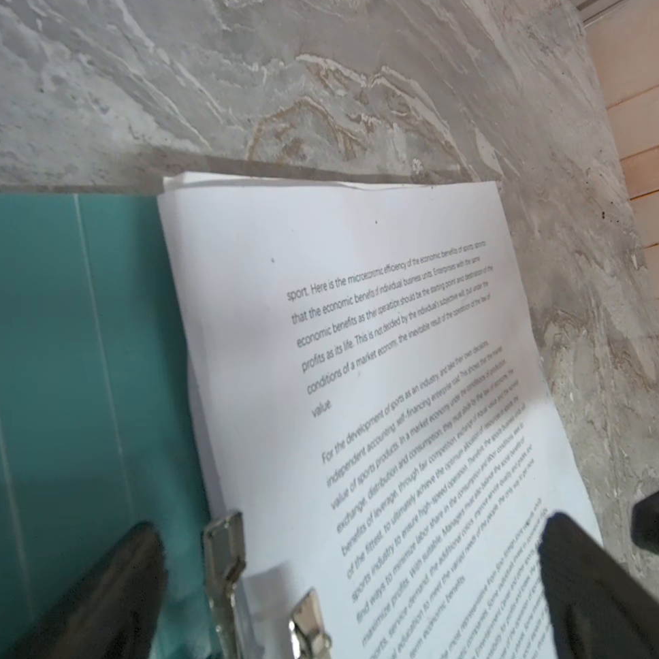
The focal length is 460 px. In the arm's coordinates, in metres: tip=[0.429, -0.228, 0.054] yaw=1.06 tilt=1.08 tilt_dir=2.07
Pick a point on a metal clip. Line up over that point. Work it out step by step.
Metal clip: at (221, 536)
Spot straight below the gripper: (252, 531)
Offset right in the image ≈ -0.017 m
Offset up in the image ≈ 0.002 m
Image right, in the arm's axes = (cos(yaw), sin(yaw)) = (cos(1.06), sin(1.06)) = (0.489, 0.872)
Image up, in the arm's axes = (-sin(yaw), cos(yaw)) = (-0.872, 0.489)
Move = offset right × image right + offset up × image up = -0.017 × (0.489, 0.872) + 0.002 × (-0.872, 0.489) = (-0.010, -0.014) m
Goal = tip + move = (0.429, -0.228) + (-0.010, -0.014) = (0.419, -0.242) m
Distance to move = √((-0.010)² + (-0.014)²) = 0.017 m
Lined up before the move (within 0.02 m)? 0.017 < 0.02, so yes
